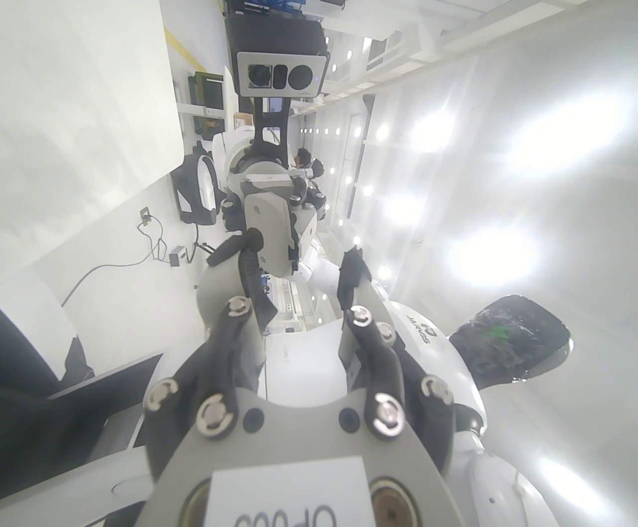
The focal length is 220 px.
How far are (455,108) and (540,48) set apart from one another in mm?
1157

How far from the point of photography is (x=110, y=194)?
1.038 feet

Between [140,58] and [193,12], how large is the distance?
3724mm

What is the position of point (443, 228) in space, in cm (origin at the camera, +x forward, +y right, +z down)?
(454.3, 279.6, -68.8)

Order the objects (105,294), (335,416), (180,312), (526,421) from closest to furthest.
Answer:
(335,416) < (105,294) < (180,312) < (526,421)

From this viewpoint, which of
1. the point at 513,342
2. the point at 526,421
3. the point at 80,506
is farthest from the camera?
the point at 526,421

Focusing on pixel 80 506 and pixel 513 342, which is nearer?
pixel 80 506

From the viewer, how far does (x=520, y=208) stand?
3489mm

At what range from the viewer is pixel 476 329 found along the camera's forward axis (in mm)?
542

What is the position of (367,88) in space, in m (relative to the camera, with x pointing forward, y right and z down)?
(5.967, 1.621, -4.653)

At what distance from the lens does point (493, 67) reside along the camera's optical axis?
3.652 metres

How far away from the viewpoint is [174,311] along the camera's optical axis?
235.2cm

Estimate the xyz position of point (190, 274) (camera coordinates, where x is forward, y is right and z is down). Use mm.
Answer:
(2800, -1473, 161)

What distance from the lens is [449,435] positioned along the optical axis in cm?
6.2

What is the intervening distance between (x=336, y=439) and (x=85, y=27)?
0.482 m

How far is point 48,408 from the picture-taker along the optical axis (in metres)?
0.497

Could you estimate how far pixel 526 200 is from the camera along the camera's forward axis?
11.239ft

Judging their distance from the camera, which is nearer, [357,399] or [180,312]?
[357,399]

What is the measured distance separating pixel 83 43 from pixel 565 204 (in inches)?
188.31

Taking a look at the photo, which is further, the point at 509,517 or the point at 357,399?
the point at 509,517

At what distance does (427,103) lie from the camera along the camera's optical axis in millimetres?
4632

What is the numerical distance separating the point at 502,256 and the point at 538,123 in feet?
6.560

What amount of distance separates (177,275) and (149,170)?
7.480ft
